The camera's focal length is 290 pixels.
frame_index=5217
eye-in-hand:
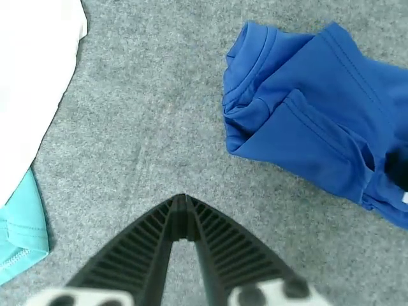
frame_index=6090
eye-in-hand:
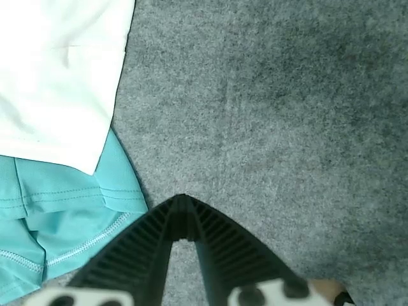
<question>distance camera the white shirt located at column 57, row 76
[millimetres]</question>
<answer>About 215 mm</answer>
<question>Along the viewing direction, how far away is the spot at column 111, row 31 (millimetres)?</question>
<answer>About 214 mm</answer>
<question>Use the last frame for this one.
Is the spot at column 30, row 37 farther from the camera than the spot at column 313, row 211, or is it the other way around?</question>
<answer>The spot at column 313, row 211</answer>
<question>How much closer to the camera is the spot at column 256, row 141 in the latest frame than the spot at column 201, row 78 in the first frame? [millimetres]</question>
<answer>37 mm</answer>
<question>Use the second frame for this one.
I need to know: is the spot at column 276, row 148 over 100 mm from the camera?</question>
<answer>Yes</answer>
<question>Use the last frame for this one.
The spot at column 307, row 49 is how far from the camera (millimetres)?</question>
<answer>About 211 mm</answer>
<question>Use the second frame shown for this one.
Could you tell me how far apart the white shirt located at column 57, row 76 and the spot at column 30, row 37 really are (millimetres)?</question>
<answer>About 30 mm</answer>
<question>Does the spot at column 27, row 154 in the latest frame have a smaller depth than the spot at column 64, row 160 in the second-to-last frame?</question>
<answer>Yes</answer>
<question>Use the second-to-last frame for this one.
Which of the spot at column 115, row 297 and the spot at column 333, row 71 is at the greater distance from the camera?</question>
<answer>The spot at column 333, row 71</answer>
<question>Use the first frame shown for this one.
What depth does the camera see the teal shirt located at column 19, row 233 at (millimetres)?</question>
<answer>About 252 mm</answer>
